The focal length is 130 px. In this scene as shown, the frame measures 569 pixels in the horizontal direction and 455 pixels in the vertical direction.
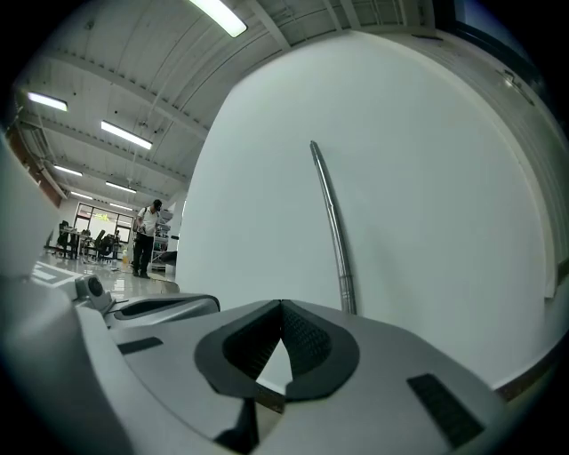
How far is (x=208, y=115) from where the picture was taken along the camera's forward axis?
6.260ft

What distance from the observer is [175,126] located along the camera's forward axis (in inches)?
76.68

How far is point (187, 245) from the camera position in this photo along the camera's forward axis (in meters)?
0.594

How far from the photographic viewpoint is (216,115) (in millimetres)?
1945

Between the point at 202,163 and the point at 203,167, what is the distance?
5.6 cm

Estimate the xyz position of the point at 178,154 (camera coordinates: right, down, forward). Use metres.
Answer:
(-2.842, -2.077, 2.760)

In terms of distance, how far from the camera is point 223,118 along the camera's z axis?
0.782 metres

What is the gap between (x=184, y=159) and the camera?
117.91 inches

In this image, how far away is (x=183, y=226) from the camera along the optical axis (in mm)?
663

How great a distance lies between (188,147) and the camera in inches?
102.22

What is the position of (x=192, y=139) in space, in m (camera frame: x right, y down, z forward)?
(-2.143, -2.144, 2.423)

